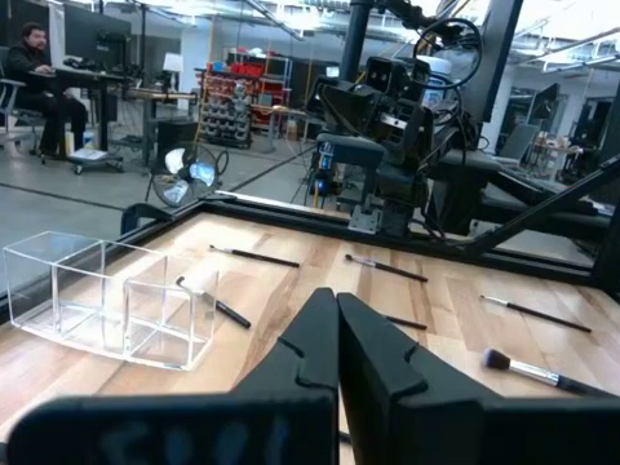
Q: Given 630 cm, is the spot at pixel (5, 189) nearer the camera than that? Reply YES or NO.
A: YES.
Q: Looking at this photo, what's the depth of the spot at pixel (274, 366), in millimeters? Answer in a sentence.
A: The distance between the lens and the spot at pixel (274, 366) is 66 mm.
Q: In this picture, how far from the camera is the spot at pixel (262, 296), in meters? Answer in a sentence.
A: In camera coordinates, the spot at pixel (262, 296) has a depth of 0.406 m.
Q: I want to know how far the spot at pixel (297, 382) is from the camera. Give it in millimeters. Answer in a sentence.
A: In this image, the depth of the spot at pixel (297, 382) is roughly 61 mm.
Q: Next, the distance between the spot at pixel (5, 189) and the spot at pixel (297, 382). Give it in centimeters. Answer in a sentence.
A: The Euclidean distance from the spot at pixel (5, 189) to the spot at pixel (297, 382) measures 318.6 cm.
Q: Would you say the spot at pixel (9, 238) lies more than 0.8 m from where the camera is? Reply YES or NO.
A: YES.
